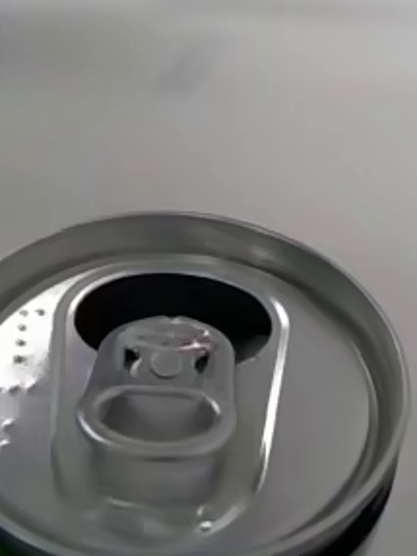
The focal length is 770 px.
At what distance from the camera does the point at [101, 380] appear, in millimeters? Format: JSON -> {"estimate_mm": 80}
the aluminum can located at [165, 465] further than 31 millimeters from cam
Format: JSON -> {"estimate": true}
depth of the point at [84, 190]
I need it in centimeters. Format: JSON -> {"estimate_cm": 29.2}
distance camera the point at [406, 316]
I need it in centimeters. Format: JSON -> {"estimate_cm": 24.6}
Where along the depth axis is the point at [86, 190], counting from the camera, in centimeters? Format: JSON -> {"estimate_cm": 29.2}
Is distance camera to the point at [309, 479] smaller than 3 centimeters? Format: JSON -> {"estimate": false}
